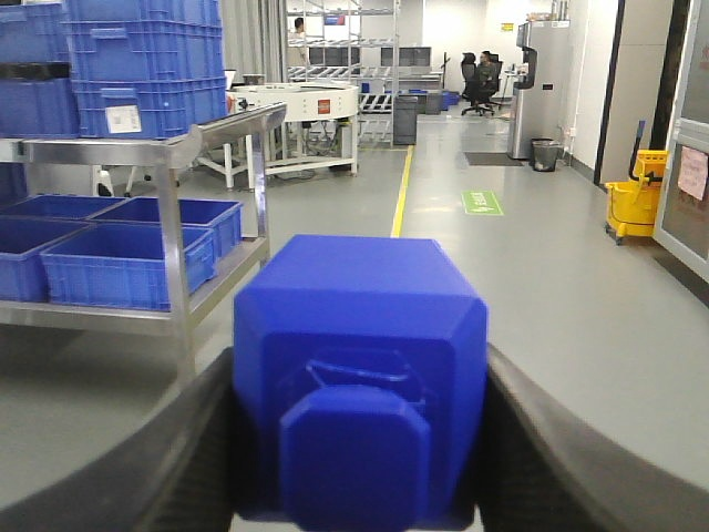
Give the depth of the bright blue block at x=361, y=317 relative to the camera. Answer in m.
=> 0.09 metres
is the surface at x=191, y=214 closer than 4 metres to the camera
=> yep
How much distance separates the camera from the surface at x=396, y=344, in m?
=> 0.09 metres
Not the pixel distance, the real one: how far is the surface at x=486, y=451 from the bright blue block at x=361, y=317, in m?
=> 0.03 metres
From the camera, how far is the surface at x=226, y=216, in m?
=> 2.01 metres
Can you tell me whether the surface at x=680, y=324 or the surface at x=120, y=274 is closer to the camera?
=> the surface at x=120, y=274
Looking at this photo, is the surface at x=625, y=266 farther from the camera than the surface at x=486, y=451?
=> yep
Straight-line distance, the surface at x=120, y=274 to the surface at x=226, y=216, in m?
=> 0.49 metres
